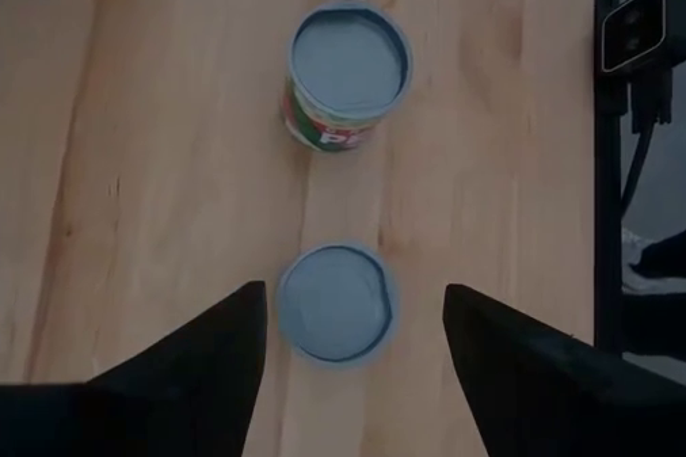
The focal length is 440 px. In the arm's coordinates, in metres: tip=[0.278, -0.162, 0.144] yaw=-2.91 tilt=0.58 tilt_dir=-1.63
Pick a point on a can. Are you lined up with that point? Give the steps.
Can: at (350, 53)
Going straight down, the gripper lands at: (301, 316)
Gap right in the image ≈ 0.020 m
Gap up in the image ≈ 0.132 m
Image right, in the arm's axes = (cos(yaw), sin(yaw)) = (cos(-2.91), sin(-2.91)) = (-0.973, -0.230)
Image up, in the arm's axes = (-sin(yaw), cos(yaw)) = (0.230, -0.973)
Move = gap right × image right + gap up × image up = 0.020 × (-0.973, -0.230) + 0.132 × (0.230, -0.973) = (0.011, -0.133) m
Target = tip + move = (0.278, -0.162) + (0.011, -0.133) = (0.289, -0.295) m
Distance to move = √(0.011² + (-0.133)²) = 0.133 m
Lined up (within 0.02 m)? 0.133 ≥ 0.02, so no
